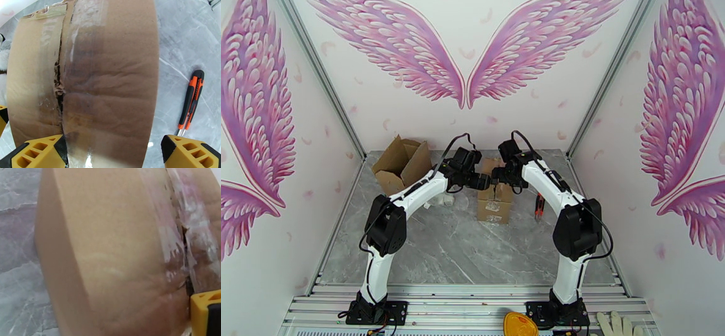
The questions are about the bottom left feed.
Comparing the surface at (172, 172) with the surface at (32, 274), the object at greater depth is the surface at (32, 274).
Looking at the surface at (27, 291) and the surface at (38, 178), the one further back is the surface at (38, 178).
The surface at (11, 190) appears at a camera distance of 0.240 metres.
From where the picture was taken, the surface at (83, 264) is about 0.087 metres away.
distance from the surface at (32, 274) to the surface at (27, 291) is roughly 0.021 metres
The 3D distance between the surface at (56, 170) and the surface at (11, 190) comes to 0.185 metres.
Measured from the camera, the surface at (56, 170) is 0.094 metres away.
